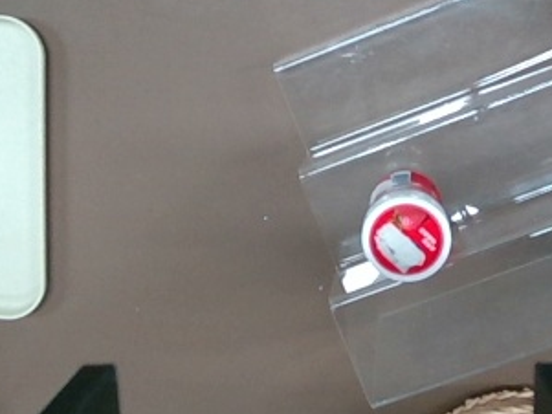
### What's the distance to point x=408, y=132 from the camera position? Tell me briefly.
The depth is 22.0 inches.

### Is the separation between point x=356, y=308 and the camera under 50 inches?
yes

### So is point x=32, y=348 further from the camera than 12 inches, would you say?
yes

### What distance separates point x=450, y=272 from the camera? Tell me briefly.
Depth: 22.7 inches.

